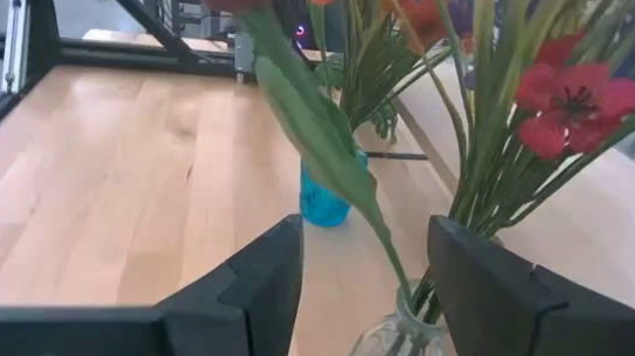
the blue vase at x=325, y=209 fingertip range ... 297 mm
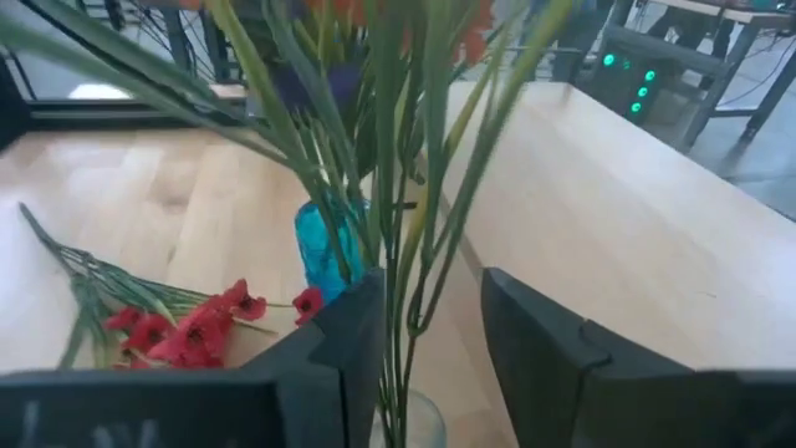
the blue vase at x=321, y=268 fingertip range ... 224 mm
